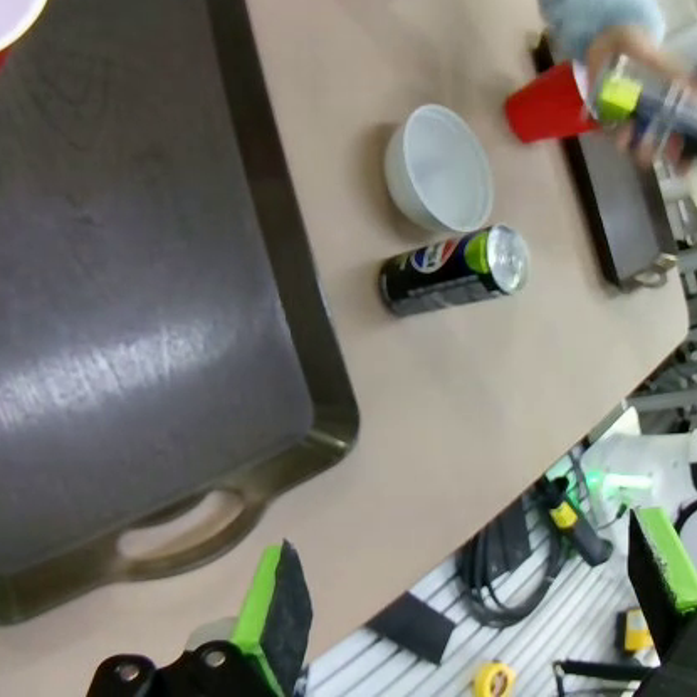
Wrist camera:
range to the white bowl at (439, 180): 570 millimetres
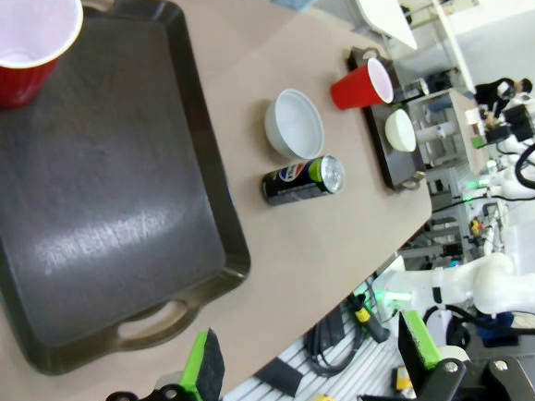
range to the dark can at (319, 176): 439 millimetres
